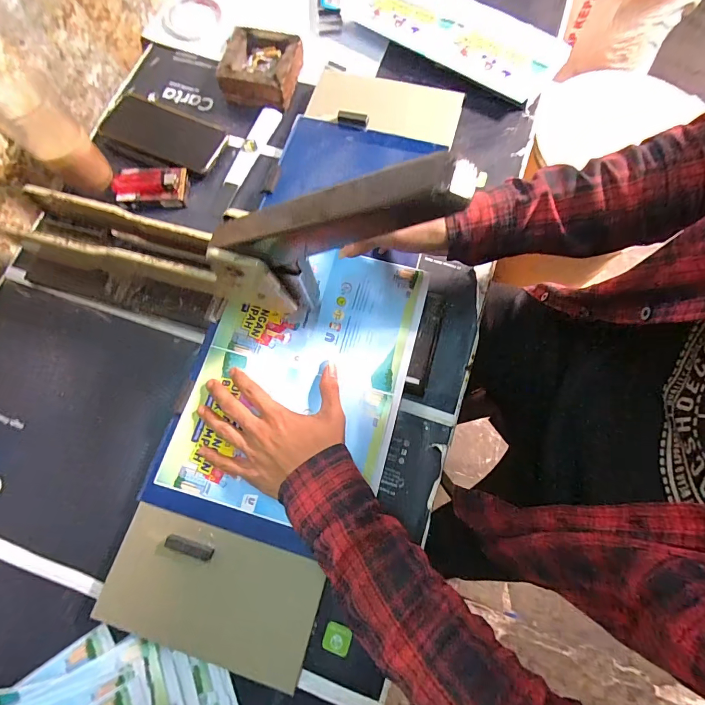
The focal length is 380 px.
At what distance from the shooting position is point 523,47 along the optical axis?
53.1 centimetres

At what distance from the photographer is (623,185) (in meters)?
0.319

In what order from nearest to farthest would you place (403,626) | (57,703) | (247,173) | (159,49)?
(403,626)
(57,703)
(247,173)
(159,49)

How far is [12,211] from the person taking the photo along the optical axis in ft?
1.611

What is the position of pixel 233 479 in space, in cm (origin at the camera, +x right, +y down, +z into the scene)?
(-12.2, 13.0, 38.7)

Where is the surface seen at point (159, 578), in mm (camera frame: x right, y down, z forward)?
(-183, 215, 358)

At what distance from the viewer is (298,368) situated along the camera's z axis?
1.337 ft

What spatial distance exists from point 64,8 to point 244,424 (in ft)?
1.910

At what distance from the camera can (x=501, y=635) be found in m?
1.036

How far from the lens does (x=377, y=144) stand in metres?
0.490

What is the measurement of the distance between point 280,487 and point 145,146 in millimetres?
487

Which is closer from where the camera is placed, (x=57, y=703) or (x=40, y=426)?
(x=57, y=703)

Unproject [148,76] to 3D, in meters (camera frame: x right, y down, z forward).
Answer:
(-0.315, -0.428, 0.582)

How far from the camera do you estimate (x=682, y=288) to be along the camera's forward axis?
291mm

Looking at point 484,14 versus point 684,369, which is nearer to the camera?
point 684,369

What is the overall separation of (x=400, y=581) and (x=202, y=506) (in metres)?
0.212

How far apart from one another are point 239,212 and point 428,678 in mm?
364

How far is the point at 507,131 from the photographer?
0.526 m

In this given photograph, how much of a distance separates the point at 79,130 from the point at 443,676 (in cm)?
67.1

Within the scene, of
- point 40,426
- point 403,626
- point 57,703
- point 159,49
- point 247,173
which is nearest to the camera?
point 403,626

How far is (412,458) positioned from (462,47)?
57.5 cm

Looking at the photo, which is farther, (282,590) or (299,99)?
(299,99)

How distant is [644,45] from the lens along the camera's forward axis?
1201 millimetres
